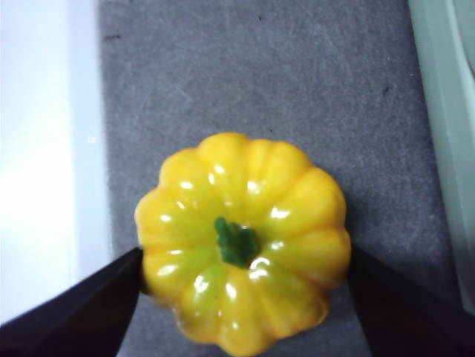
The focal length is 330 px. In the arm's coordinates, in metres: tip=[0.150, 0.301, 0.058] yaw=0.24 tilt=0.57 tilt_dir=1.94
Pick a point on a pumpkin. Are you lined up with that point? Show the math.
Pumpkin: pixel (242, 242)
Where the gripper would land: (246, 257)
Offset right in the image ~ 0.000 m
Offset up in the image ~ 0.005 m
Image right, in the arm's axes = (cos(yaw), sin(yaw)) = (cos(0.24), sin(0.24)) = (0.971, 0.238)
Image up, in the arm's axes = (-sin(yaw), cos(yaw)) = (-0.238, 0.971)
Move = offset right * image right + offset up * image up = 0.000 * (0.971, 0.238) + 0.005 * (-0.238, 0.971) = (-0.001, 0.005) m
New position = tip + move = (0.150, 0.301) + (-0.001, 0.005) = (0.149, 0.306) m
Length of the move = sqrt((-0.001)**2 + 0.005**2) = 0.005 m
Lined up (within 0.02 m)? 0.005 < 0.02, so yes
